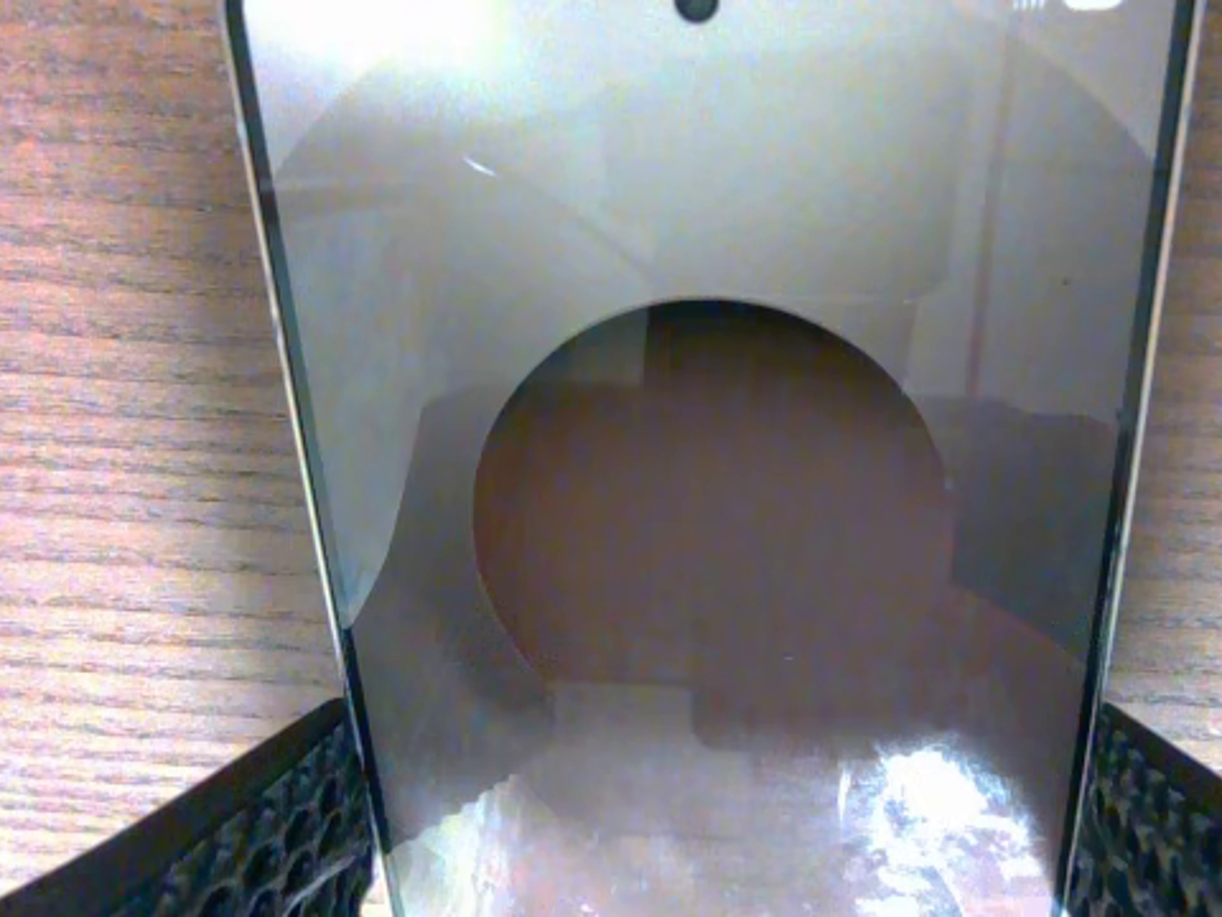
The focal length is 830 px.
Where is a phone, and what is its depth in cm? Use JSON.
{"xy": [716, 253], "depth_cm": 7.3}
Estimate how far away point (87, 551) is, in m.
0.091
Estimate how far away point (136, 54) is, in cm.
7.6
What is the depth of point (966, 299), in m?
0.073
